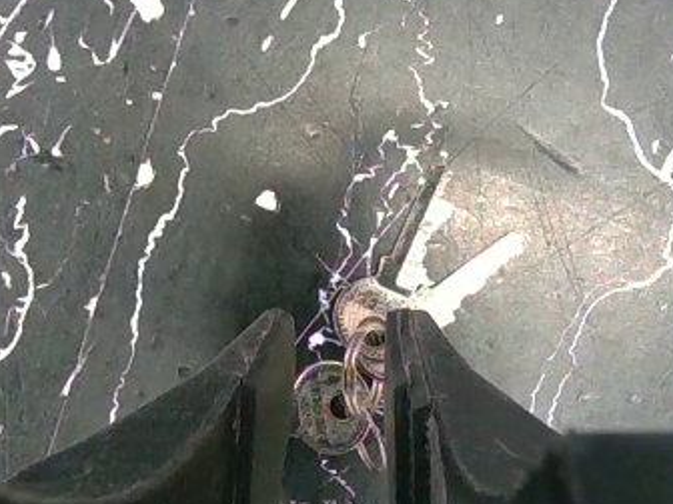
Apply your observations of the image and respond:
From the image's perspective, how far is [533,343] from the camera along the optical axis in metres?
0.173

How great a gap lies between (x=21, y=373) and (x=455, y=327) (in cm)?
9.5

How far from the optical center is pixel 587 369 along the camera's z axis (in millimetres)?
173

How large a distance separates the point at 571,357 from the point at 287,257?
0.067m

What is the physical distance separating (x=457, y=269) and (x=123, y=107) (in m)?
0.080

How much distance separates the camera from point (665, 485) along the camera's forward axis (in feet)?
0.107

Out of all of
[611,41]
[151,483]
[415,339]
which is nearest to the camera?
[151,483]

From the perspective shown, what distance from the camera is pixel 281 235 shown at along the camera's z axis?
172mm

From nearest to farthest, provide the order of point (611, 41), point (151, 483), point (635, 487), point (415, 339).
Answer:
1. point (635, 487)
2. point (151, 483)
3. point (415, 339)
4. point (611, 41)

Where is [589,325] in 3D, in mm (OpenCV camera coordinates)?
(56, 16, 172)

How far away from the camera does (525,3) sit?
0.167m

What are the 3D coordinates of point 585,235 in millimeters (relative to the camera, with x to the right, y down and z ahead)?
(55, -4, 171)

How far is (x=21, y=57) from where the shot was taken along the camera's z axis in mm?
170

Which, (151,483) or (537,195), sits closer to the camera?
(151,483)

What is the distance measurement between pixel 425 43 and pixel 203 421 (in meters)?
0.107

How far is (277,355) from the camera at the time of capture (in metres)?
0.127

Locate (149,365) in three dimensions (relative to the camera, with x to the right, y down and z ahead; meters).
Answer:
(-0.041, 0.025, 0.175)

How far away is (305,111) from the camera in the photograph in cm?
17.0

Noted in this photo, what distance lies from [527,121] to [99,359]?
107 millimetres

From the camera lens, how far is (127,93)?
0.170m

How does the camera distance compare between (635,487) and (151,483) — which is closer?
(635,487)

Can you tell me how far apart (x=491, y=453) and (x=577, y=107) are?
0.365 ft
